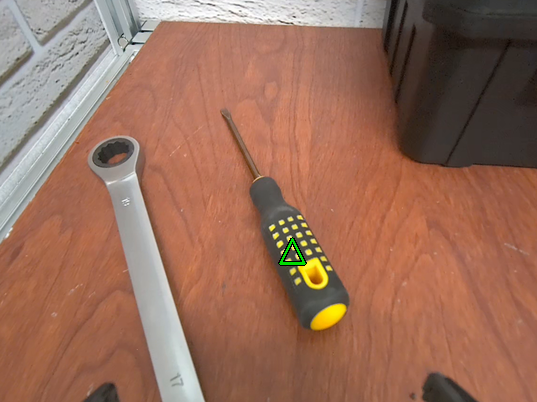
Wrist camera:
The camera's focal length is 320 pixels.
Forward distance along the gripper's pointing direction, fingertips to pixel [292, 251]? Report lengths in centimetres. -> 6.7 centimetres.
